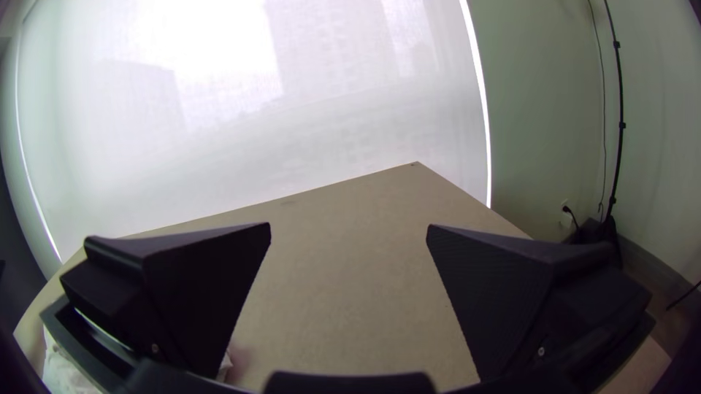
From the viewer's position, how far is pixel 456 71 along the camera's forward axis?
59.4cm

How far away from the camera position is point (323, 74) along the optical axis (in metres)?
0.542

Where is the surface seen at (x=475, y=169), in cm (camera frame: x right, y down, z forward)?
(37.7, 0.9, 68.7)

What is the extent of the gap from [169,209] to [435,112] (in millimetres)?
757

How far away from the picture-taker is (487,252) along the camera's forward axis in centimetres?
6.2

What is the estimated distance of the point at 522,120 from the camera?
26.59 inches

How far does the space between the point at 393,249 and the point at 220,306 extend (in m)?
0.264

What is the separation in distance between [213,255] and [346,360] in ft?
0.575

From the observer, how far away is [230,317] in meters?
0.067

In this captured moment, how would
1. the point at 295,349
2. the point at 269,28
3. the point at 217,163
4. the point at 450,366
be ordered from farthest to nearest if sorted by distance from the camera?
the point at 217,163
the point at 269,28
the point at 295,349
the point at 450,366

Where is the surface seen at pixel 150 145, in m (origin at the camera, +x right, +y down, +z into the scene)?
(-0.517, -0.054, 0.500)

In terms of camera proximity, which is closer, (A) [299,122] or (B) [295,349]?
(B) [295,349]

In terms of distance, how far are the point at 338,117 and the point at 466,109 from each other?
0.358 metres

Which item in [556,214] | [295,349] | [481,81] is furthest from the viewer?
[556,214]

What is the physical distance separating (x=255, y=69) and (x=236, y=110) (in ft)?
0.339

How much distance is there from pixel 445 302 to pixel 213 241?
218 millimetres

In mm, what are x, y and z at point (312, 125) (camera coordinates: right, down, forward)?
(-83, -95, 566)

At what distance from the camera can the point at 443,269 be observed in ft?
0.293

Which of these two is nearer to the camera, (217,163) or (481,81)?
(217,163)

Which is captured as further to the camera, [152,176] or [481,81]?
[481,81]

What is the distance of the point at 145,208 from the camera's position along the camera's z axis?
53.1 cm

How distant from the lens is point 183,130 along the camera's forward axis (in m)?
0.512

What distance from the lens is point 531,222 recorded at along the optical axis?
32.39 inches
